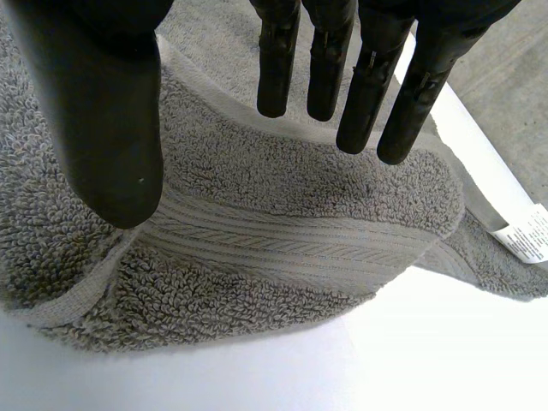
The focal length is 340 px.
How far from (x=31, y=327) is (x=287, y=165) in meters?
0.123

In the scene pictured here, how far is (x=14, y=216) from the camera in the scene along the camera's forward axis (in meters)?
0.108

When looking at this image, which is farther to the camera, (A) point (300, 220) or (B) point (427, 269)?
(B) point (427, 269)

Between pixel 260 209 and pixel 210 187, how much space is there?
25mm

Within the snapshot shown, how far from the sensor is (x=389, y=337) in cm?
18.4

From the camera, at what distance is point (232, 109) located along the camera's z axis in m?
0.177

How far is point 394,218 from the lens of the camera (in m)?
0.181

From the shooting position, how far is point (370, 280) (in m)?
0.166

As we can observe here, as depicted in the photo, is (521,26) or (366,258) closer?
(366,258)

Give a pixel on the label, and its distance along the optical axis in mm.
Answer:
[527,232], 260 mm

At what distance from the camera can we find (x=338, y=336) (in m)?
0.162

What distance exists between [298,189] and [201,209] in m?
0.051

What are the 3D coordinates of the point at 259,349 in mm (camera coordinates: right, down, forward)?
(-4, 59, 136)

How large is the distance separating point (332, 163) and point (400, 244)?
5.6 centimetres

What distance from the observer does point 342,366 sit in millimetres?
157

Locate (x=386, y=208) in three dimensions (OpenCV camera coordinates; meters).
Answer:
(0.062, 0.003, 0.182)

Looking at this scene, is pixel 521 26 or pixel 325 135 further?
pixel 521 26

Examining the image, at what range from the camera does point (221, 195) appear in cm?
15.2
